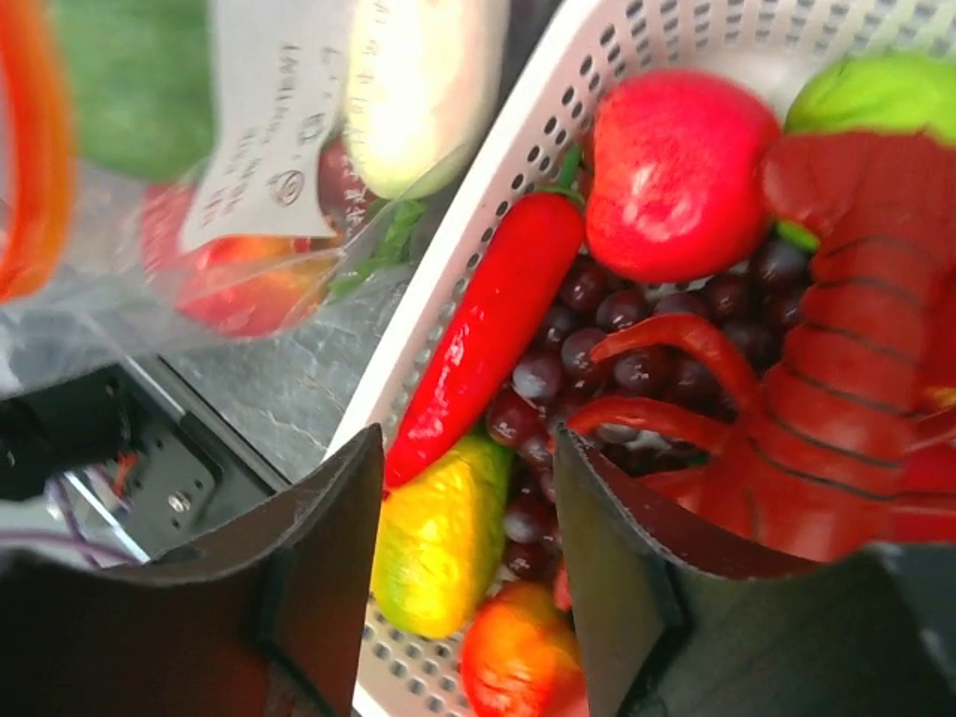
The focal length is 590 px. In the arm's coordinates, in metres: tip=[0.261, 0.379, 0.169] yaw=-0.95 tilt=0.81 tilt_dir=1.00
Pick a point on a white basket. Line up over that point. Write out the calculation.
White basket: pixel (765, 44)
Spot straight below the gripper: (546, 387)
Gap right in the picture: about 0.076 m
Gap up in the picture: about 0.134 m
Picture right, in the arm's axes = (cos(yaw), sin(yaw)) = (cos(-0.95), sin(-0.95)) = (0.582, -0.813)
Picture up, in the arm's axes = (-sin(yaw), cos(yaw)) = (0.813, 0.582)
Move = gap right * picture right + gap up * picture up = 0.076 * (0.582, -0.813) + 0.134 * (0.813, 0.582) = (0.153, 0.016) m
Goal = tip + move = (0.261, 0.379) + (0.153, 0.016) = (0.414, 0.395) m
Distance to move = sqrt(0.153^2 + 0.016^2) = 0.154 m
Lined up already (within 0.02 m)? 0.154 >= 0.02, so no
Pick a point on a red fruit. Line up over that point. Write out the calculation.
Red fruit: pixel (681, 135)
Spot straight below the gripper: (546, 387)
Gap right in the picture: about 0.046 m
Gap up in the picture: about 0.087 m
Picture right, in the arm's axes = (cos(yaw), sin(yaw)) = (cos(-0.95), sin(-0.95)) = (0.582, -0.813)
Picture up, in the arm's axes = (-sin(yaw), cos(yaw)) = (0.813, 0.582)
Move = gap right * picture right + gap up * picture up = 0.046 * (0.582, -0.813) + 0.087 * (0.813, 0.582) = (0.098, 0.013) m
Goal = tip + move = (0.261, 0.379) + (0.098, 0.013) = (0.359, 0.392) m
Distance to move = sqrt(0.098^2 + 0.013^2) = 0.099 m
Lined up already (within 0.02 m)? 0.099 >= 0.02, so no
